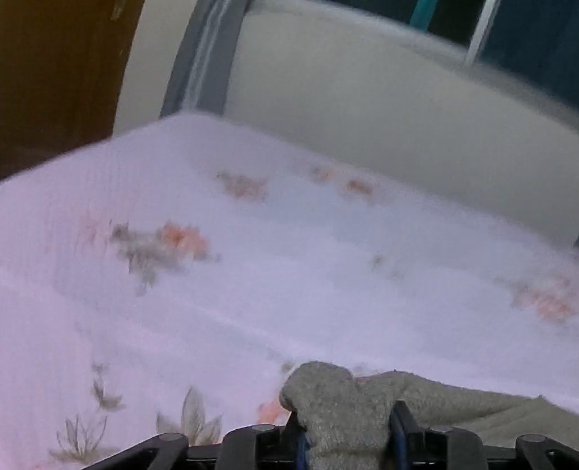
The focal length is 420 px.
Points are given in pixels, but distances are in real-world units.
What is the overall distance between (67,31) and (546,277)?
1803 millimetres

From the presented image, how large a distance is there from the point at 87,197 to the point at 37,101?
147.5 cm

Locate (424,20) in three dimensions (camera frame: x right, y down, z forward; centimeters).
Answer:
(45.4, -81.6, 137.0)

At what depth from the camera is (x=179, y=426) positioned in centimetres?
20.2

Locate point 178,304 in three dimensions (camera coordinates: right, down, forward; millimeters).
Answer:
(-83, 49, 304)

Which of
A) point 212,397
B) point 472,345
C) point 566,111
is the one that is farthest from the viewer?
point 566,111

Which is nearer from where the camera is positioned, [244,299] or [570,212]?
[244,299]

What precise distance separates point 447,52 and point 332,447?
5.090 feet

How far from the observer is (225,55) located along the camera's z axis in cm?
133.9

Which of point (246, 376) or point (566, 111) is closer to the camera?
point (246, 376)

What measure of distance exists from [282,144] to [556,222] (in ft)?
3.857

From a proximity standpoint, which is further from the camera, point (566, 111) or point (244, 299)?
point (566, 111)

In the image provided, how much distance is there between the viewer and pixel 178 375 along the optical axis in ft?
0.779

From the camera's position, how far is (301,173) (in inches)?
31.29

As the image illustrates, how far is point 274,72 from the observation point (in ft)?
4.695

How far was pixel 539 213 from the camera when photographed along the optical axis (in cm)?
146.9

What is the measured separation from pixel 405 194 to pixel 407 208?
0.127 m

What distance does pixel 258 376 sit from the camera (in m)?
0.254

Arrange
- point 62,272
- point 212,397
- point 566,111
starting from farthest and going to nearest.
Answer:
point 566,111 → point 62,272 → point 212,397

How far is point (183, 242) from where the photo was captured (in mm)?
394

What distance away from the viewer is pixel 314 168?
871 mm

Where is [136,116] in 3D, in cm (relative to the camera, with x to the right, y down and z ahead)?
(-57.8, -45.7, 148.1)

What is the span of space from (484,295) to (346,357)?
26.3cm
